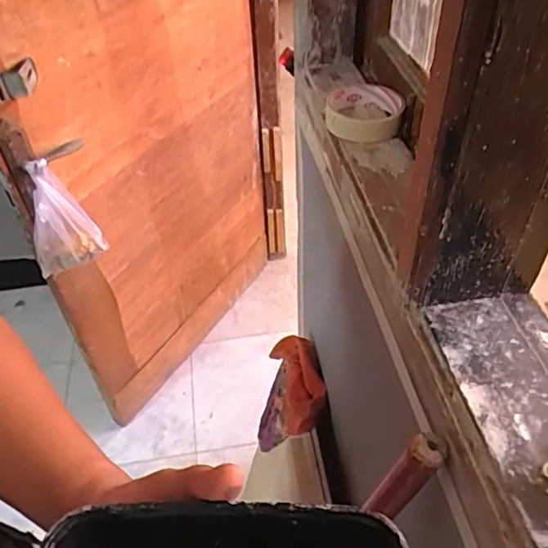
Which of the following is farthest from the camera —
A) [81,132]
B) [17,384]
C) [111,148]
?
[111,148]

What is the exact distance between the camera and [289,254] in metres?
2.122

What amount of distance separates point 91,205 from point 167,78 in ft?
1.096

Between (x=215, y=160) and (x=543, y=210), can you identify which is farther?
(x=215, y=160)

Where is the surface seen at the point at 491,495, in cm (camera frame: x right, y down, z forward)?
(12.4, 12.7, 31.0)

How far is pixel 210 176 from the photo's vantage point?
1.541m

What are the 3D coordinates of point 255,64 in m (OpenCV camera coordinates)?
(-0.052, -0.592, 1.526)

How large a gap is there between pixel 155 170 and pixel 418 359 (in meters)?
1.069

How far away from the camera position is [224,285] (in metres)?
1.789

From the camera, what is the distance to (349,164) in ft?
1.765

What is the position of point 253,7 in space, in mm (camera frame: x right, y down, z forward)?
(-55, -707, 1437)

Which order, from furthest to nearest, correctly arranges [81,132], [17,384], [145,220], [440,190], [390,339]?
1. [145,220]
2. [81,132]
3. [390,339]
4. [17,384]
5. [440,190]

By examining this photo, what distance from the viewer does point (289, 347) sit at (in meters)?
0.893

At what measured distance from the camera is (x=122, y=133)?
1181 millimetres

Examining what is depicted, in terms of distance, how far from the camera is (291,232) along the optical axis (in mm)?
2117

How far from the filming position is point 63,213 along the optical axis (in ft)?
3.356

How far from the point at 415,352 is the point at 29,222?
0.873m

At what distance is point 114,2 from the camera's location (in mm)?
1011

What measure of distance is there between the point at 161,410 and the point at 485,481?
143.6 centimetres

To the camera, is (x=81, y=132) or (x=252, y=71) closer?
(x=81, y=132)

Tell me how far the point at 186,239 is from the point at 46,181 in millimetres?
600

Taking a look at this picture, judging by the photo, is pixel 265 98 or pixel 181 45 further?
pixel 265 98

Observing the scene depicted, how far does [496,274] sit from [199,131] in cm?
116.0
